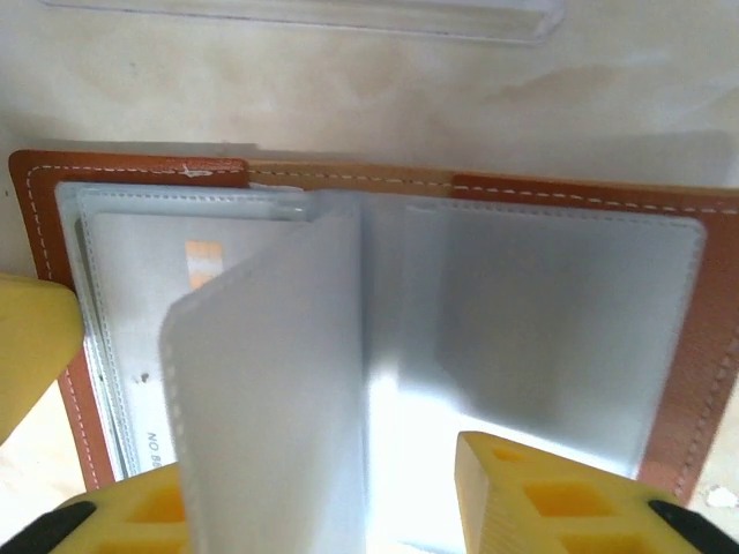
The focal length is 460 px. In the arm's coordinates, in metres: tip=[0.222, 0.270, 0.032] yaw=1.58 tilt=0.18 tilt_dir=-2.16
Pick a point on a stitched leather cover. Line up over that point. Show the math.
Stitched leather cover: pixel (704, 368)
Spot straight below the gripper: (385, 391)
Error right in the image ≈ 0.073 m
Error up in the image ≈ 0.011 m
Image right, in the arm's axes = (cos(yaw), sin(yaw)) = (cos(1.58), sin(1.58)) = (-0.009, 1.000)
Image up, in the arm's axes = (-sin(yaw), cos(yaw)) = (-1.000, -0.009)
Move = error right × image right + error up × image up = 0.073 × (-0.009, 1.000) + 0.011 × (-1.000, -0.009) = (-0.012, 0.073) m
Goal = tip + move = (0.222, 0.270) + (-0.012, 0.073) = (0.210, 0.343) m
Distance to move = √((-0.012)² + 0.073²) = 0.074 m
Lined up before the move (within 0.02 m)? 0.074 ≥ 0.02, so no
